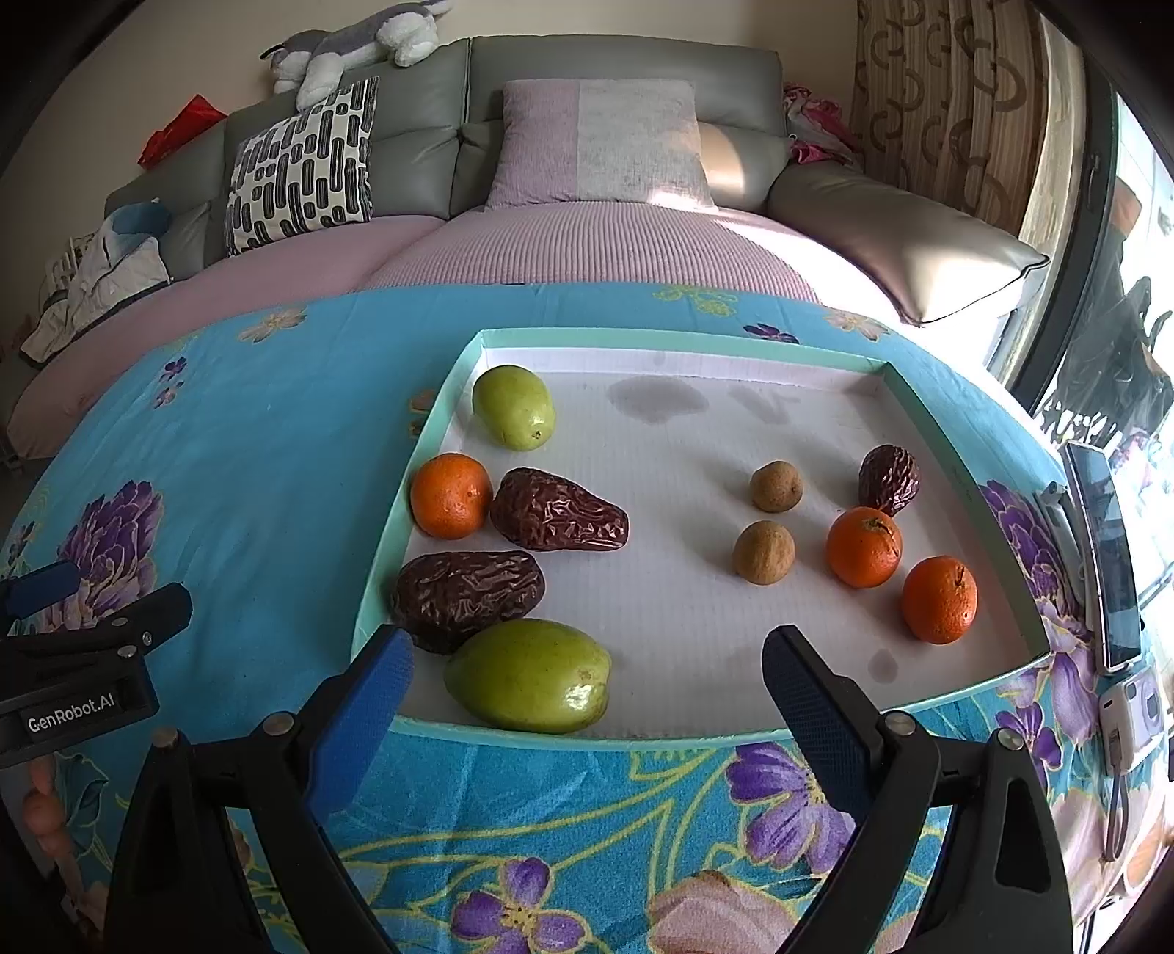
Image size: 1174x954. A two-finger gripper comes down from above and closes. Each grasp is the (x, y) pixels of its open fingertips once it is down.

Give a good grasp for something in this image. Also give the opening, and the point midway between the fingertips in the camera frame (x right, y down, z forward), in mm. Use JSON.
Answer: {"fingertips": [[757, 460], [793, 539]], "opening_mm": 52, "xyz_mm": [93, -4, 206]}

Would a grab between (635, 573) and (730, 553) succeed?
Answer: No

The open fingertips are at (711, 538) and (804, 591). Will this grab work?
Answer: Yes

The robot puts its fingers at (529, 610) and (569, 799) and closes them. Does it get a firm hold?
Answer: Yes

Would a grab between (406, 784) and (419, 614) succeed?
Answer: No

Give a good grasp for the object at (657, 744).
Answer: [[573, 789], [585, 618]]

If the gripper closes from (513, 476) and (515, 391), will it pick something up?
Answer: Yes

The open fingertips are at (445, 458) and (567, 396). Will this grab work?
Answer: Yes

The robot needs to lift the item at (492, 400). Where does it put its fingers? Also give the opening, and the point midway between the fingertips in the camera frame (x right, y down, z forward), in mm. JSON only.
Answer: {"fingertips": [[456, 466], [566, 397]], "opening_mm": 76, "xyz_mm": [-36, -40, 230]}

